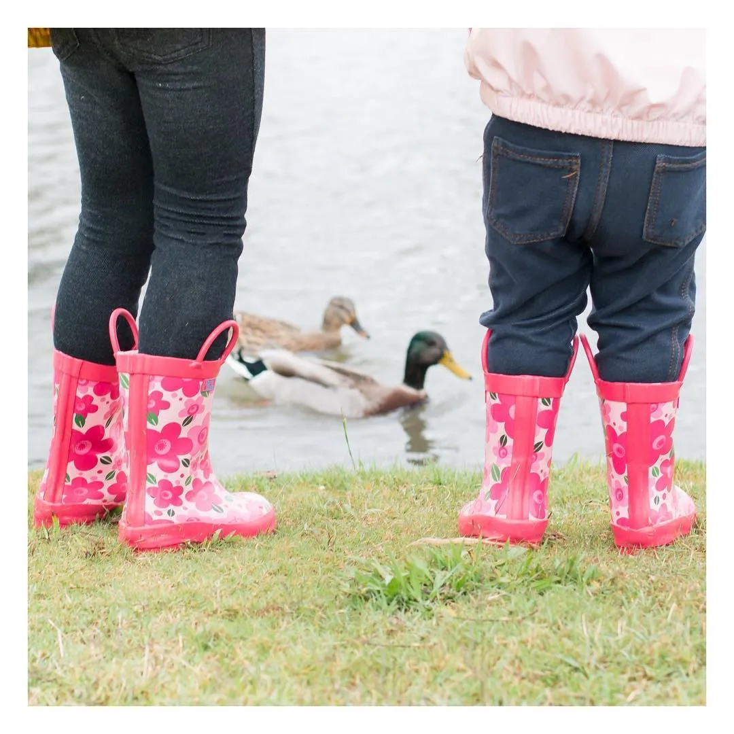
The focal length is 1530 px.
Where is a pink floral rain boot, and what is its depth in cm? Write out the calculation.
Location: (177, 452)
Edge pixels: (127, 311), (195, 540)
Apparent size = √((195 - 127)² + (540 - 311)²) = 239 px
Actual size ≈ 22.5 cm
Distance from the camera = focal length × actual size / apparent size = 1530 × 22.5 / 239 = 144.0 cm
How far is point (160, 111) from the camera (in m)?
1.37
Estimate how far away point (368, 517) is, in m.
1.56
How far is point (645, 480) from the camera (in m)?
1.41
